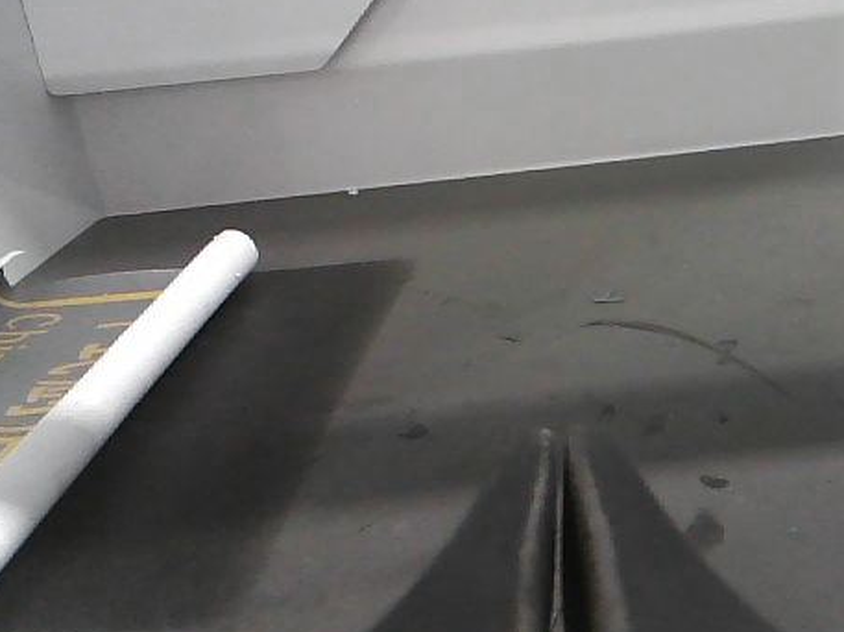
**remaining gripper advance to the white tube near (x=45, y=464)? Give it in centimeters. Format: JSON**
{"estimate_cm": 27.2}

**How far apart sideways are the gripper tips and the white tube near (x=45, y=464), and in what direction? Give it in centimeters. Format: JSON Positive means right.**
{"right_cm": -23.8}

